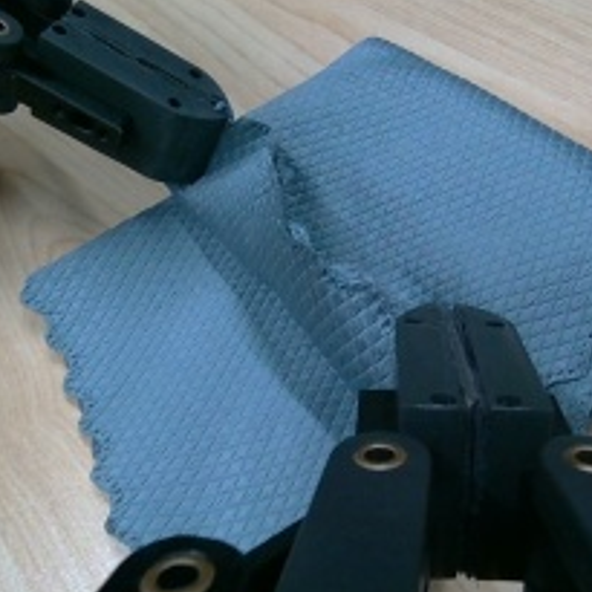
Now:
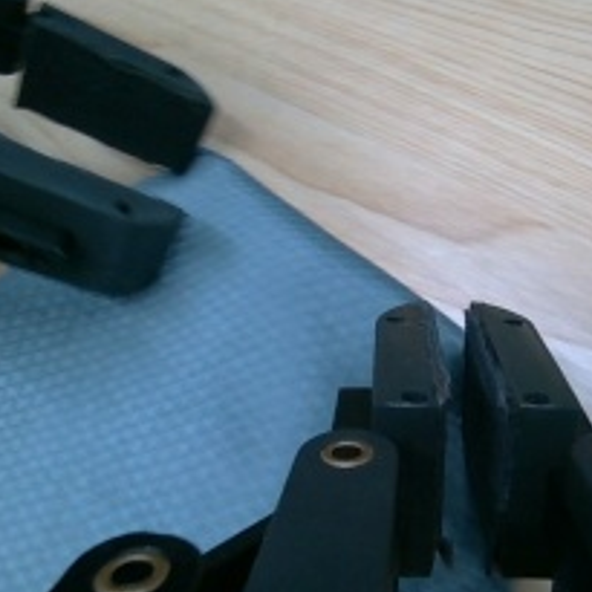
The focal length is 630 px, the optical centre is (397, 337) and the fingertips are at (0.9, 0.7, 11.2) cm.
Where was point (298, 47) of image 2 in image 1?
[461, 6]
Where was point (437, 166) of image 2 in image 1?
[580, 105]
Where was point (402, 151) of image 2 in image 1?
[550, 91]
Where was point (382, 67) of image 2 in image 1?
[533, 27]
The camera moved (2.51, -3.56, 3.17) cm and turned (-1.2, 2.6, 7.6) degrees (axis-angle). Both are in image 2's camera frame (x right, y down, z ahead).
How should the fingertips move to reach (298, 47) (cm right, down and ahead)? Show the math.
Match in image 1: (461, 6)
Lens distortion: small
With the camera's turn undone = (461, 6) rotated by (1.2, -2.6, -7.6) degrees = (387, -14)
Shift in x = 387 − 298 = 89 px
Pixels from centre = 387 − 397 = -10 px
Depth = (focal length × move right − pixels from centre × move ahead) / shift = (630 × 2.51 − (-10) × 3.17) / 89 = (1581.3 − (-31.7)) / 89 = 1613 / 89 = 18.1 cm
Right of the camera = (x − centre x) × depth / focal length = (298 − 397) × 18.1 / 630 = -2.8 cm
Down from the camera = (y − centre y) × depth / focal length = (47 − 337) × 18.1 / 630 = -8.3 cm
From the fingertips = (right, down, depth) − fingertips = (-2.8, -8.3, 18.1) − (0.9, 0.7, 11.2) = (-3.7, -9.0, 6.9) cm
If I closed now, would that point be between the fingertips? no
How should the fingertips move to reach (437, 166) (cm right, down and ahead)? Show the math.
Match in image 1: (580, 105)
Lens distortion: small
With the camera's turn undone = (580, 105) rotated by (1.2, -2.6, -7.6) degrees = (518, 72)
Shift in y = 72 − 166 = -94 px
Pixels from centre = 72 − 337 = -265 px
Depth = (focal length × move down − pixels from centre × move ahead) / shift = (630 × (-3.56) − (-265) × 3.17) / (-94) = (-2242.8 − (-840.05)) / (-94) = -1402.75 / (-94) = 14.9 cm
Right of the camera = (x − centre x) × depth / focal length = (437 − 397) × 14.9 / 630 = 0.9 cm
Down from the camera = (y − centre y) × depth / focal length = (166 − 337) × 14.9 / 630 = -4.0 cm
From the fingertips = (right, down, depth) − fingertips = (0.9, -4.0, 14.9) − (0.9, 0.7, 11.2) = (0.0, -4.7, 3.7) cm
If I closed now, would that point be between the fingertips? no
